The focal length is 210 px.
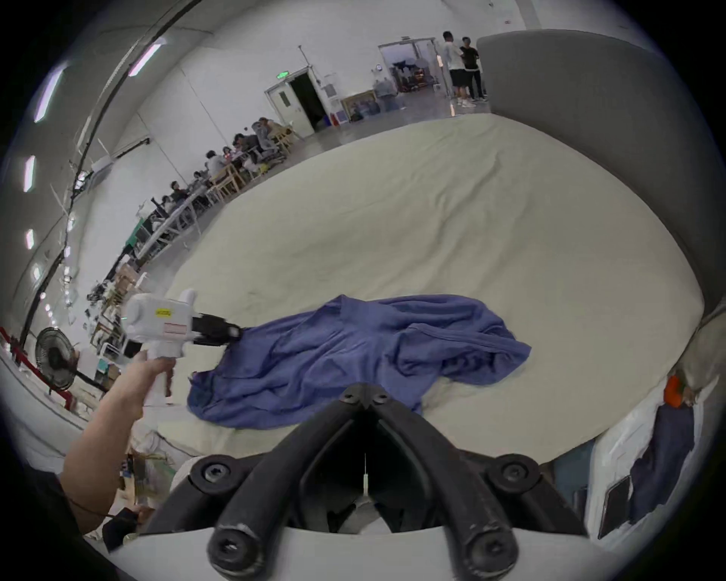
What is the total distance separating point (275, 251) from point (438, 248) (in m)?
0.424

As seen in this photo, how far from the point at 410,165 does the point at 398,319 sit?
0.558m

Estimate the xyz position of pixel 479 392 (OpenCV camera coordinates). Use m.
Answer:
(0.139, 0.121, 0.213)

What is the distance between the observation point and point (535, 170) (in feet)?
1.340

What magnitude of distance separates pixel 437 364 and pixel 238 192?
5.239m

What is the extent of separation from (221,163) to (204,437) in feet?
16.946

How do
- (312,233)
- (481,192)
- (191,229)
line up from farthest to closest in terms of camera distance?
(191,229), (312,233), (481,192)

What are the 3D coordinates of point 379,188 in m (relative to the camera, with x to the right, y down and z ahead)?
(0.048, -0.291, 0.570)

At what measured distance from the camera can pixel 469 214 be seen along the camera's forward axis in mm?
391

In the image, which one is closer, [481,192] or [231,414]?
[231,414]

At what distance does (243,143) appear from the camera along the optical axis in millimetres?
3364

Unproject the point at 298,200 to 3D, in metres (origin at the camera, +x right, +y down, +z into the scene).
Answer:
(-0.243, -0.337, 0.737)

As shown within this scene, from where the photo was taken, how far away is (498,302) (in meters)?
0.269

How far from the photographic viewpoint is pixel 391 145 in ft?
2.652

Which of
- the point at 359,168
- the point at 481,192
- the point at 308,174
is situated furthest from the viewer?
the point at 308,174

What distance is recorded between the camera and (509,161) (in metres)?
0.467

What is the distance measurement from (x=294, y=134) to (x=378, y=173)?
6300mm

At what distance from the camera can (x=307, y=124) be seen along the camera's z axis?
5231mm

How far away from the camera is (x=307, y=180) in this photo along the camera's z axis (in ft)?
2.820

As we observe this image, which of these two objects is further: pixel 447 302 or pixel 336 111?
pixel 336 111

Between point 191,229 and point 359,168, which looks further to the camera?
point 191,229

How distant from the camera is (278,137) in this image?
401.0cm

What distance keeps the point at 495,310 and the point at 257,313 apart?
44.9 centimetres
